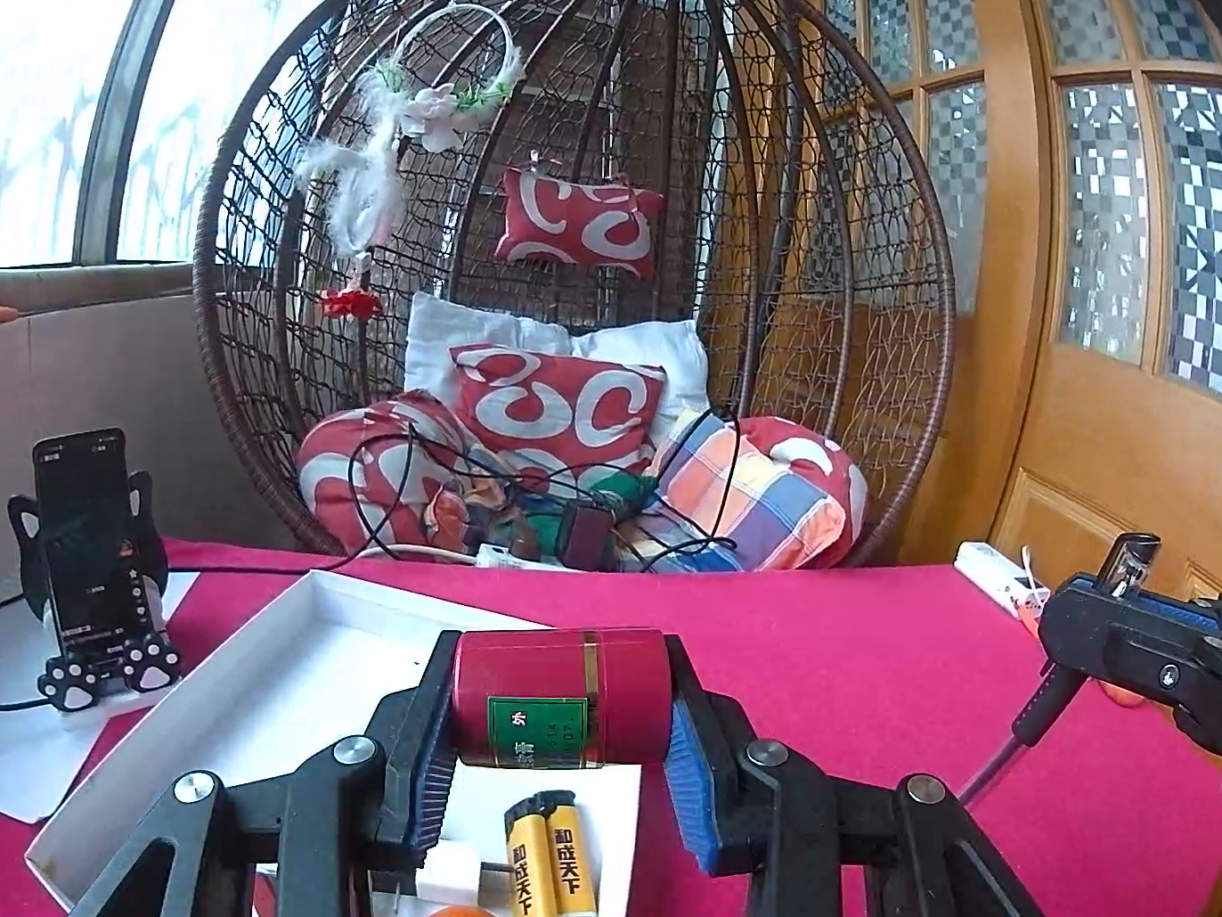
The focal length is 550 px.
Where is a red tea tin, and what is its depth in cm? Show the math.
Position in the image: (562, 694)
Opposite edges: (449, 700), (674, 697)
Size in pixels = √((674 - 449)² + (700 - 697)²) = 225 px
Actual size ≈ 4.2 cm
Depth = focal length · actual size / size in pixels = 550 · 4.2 / 225 = 10.3 cm
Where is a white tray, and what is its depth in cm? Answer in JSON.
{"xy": [226, 721], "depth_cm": 27.8}
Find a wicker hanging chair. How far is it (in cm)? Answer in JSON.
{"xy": [947, 278], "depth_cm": 57.3}
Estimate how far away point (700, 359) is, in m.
1.000
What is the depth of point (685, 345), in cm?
100.6
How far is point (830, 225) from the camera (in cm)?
78.8
